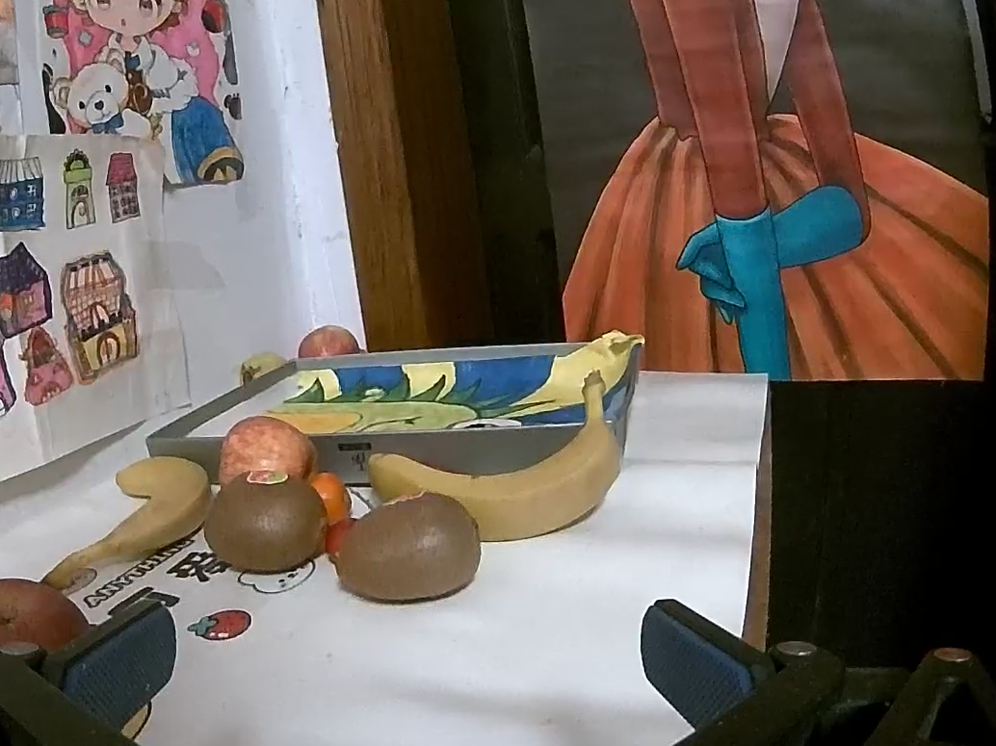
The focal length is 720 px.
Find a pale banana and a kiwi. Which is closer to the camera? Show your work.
Pale banana: at (546, 498), depth ≈ 37.0 cm
Kiwi: at (412, 550), depth ≈ 32.1 cm
Comparison: 32.1 < 37.0
Closer to the camera: kiwi
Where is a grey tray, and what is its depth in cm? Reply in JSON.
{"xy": [483, 450], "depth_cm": 43.5}
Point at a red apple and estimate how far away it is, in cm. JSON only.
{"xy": [12, 610], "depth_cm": 25.1}
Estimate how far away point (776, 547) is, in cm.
93.1
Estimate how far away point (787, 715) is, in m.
0.069
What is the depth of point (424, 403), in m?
0.648
